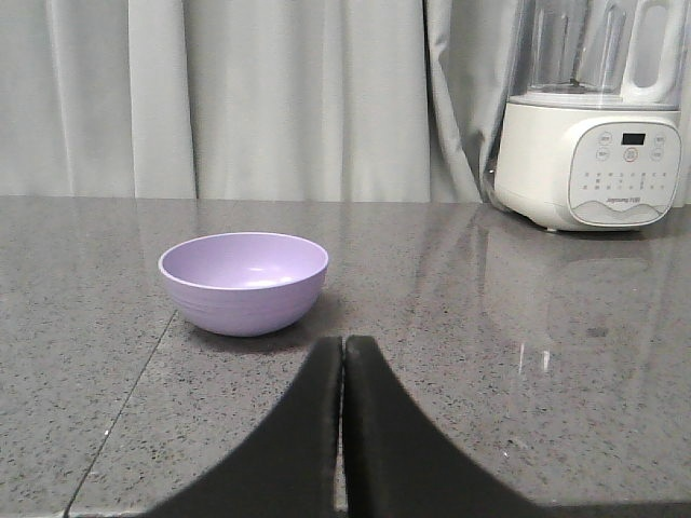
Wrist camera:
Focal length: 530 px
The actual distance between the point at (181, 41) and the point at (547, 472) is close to 73.5 centimetres.
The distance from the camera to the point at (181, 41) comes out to 79.1 centimetres.
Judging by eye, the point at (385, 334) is 44.6 centimetres from the camera.
